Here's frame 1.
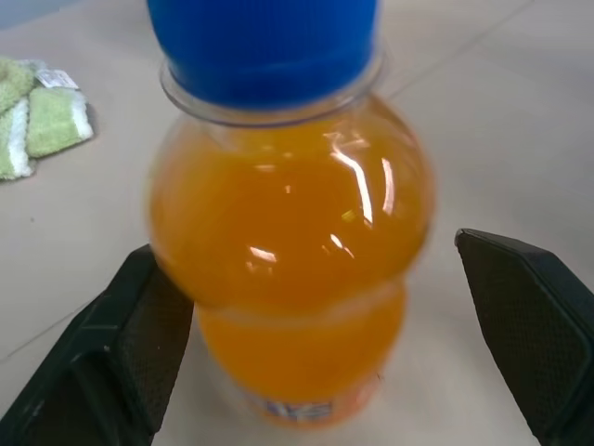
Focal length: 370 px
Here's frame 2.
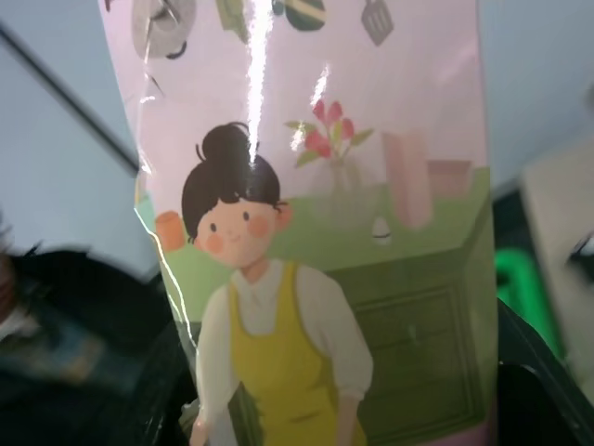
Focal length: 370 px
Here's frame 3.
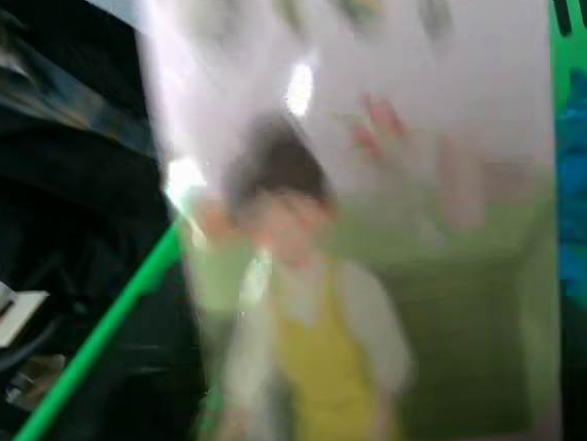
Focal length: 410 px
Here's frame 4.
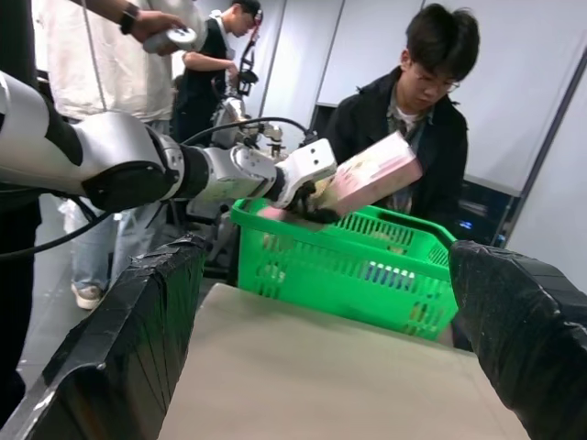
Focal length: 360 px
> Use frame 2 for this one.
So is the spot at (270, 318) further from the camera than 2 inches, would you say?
yes
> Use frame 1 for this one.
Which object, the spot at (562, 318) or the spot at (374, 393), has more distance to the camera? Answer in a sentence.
The spot at (374, 393) is further away.
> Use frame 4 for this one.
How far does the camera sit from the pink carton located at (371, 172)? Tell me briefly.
Roughly 19 inches.
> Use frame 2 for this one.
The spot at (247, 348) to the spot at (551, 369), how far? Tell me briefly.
roughly 2 inches
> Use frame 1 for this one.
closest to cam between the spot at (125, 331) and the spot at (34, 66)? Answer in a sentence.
The nearer one is the spot at (125, 331).
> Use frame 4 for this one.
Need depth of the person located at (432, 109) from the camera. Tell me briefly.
About 36 inches from the camera.
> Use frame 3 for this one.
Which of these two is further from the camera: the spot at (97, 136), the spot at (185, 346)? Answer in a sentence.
The farther one is the spot at (97, 136).
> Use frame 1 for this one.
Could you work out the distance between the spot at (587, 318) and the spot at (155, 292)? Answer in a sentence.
I get 3 inches.
